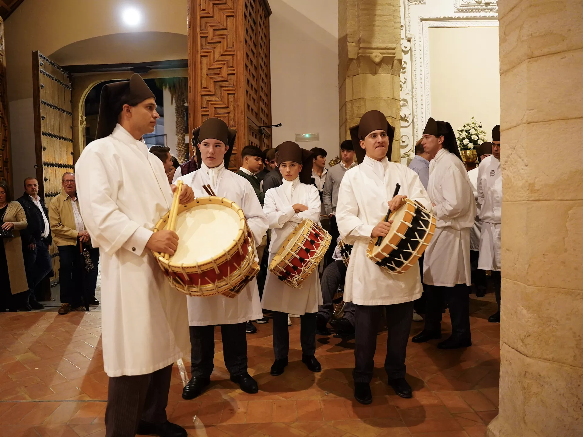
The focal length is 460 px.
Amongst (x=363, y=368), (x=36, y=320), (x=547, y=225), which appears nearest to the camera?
(x=547, y=225)

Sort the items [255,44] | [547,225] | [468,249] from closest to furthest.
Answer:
[547,225] → [468,249] → [255,44]

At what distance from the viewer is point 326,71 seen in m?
8.50

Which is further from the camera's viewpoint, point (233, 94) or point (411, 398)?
point (233, 94)

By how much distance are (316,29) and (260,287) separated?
5.31 meters

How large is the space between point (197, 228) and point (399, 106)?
239 inches

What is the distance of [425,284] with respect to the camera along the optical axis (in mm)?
4767

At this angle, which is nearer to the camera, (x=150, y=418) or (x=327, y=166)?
(x=150, y=418)

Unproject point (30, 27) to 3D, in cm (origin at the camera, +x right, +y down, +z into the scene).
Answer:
(-480, -351, 839)

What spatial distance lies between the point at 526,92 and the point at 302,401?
7.73 ft

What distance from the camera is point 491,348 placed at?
168 inches

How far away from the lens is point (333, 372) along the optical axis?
3.75 m

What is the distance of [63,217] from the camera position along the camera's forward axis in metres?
5.90

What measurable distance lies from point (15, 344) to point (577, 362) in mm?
4816

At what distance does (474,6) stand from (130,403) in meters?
8.79

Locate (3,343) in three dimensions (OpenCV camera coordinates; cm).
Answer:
(-294, 127, 464)

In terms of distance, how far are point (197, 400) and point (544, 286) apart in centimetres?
232

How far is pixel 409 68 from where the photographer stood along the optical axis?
27.7 ft

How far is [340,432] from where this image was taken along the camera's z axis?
9.15ft

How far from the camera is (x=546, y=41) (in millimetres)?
2189

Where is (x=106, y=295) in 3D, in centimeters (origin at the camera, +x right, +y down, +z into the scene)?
(-93, 39, 230)

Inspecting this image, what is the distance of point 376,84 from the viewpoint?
764 cm
